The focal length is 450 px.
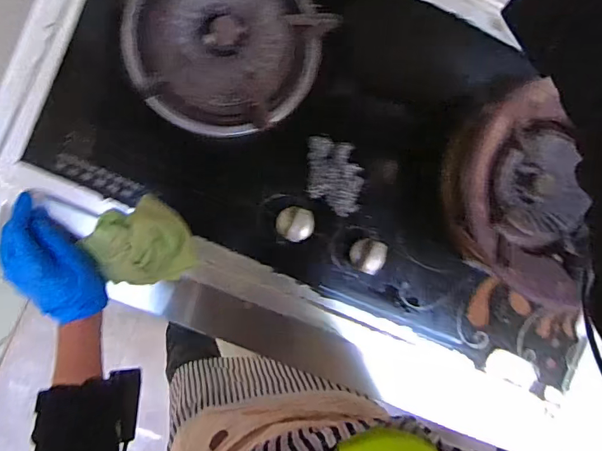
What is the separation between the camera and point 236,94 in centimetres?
45.7

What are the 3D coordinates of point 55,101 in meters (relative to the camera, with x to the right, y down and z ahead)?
(-0.257, -0.130, 0.428)

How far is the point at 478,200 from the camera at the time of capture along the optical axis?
0.500 m

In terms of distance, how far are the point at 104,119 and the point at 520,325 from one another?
0.550m

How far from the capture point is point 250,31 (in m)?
0.451

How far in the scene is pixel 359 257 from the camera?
518 mm

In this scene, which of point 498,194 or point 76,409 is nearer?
point 76,409

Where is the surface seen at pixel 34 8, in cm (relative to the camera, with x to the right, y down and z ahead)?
(-27.6, -22.6, 41.4)

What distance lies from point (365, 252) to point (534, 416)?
0.309m

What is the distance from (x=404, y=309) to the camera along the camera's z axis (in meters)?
0.559

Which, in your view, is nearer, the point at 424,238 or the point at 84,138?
the point at 84,138

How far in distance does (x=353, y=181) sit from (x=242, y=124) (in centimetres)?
13.8

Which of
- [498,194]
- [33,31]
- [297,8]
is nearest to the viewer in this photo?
[33,31]

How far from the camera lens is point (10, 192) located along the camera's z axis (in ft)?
1.406

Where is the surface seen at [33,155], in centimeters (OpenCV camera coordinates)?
(-27.9, -7.3, 42.8)

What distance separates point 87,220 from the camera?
45.0 cm

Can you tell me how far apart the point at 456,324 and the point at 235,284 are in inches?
10.56

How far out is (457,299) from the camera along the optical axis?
1.890 feet

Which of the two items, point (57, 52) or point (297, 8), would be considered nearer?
point (57, 52)

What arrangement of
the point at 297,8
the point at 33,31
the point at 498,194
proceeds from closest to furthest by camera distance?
the point at 33,31 → the point at 297,8 → the point at 498,194

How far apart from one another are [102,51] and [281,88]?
20.1 centimetres

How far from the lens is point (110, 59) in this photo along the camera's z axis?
1.516 feet

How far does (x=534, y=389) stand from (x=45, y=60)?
680mm
